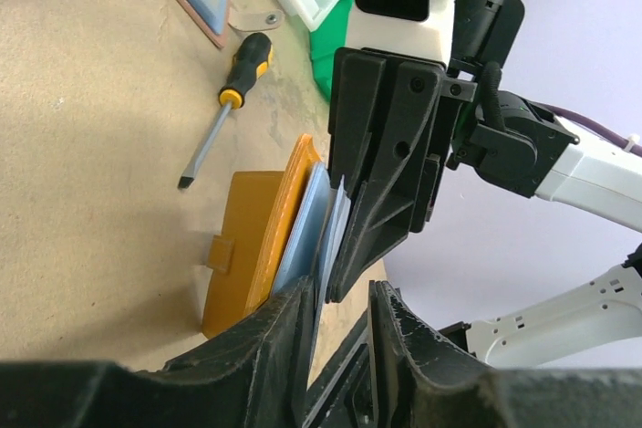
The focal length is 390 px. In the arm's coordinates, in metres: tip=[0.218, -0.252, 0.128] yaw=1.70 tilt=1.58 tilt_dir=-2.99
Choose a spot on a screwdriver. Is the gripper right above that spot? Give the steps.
Screwdriver: pixel (252, 58)
Going straight down, the gripper lands at: (98, 338)
Offset right in the picture ≈ -0.008 m (measured in the arm's xy plane; from this camera angle, the point appears right of the landing spot)
Offset up in the picture ≈ 0.251 m
Picture right, in the arm's axes = (cos(yaw), sin(yaw)) = (cos(1.70), sin(1.70)) = (-0.129, 0.992)
Picture up, in the arm's axes = (-sin(yaw), cos(yaw)) = (-0.992, -0.129)
Move = offset right · picture right + offset up · picture up = -0.008 · (-0.129, 0.992) + 0.251 · (-0.992, -0.129) = (-0.248, -0.040) m
Goal = tip + move = (0.218, -0.252) + (-0.248, -0.040) = (-0.030, -0.292) m
Distance to move = √((-0.248)² + (-0.040)²) = 0.251 m
Lined up (within 0.02 m)? 0.251 ≥ 0.02, so no
